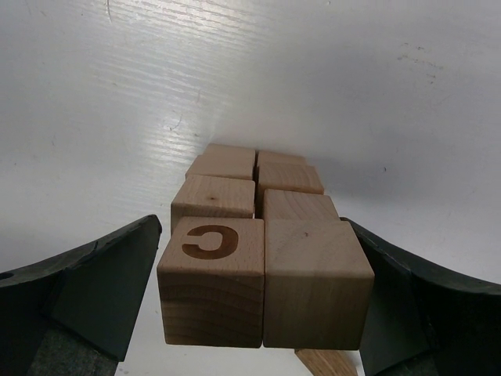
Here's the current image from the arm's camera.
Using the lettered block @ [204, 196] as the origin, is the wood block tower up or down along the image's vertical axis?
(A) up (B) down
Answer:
(B) down
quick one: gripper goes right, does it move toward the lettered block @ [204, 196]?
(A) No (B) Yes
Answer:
(A) No
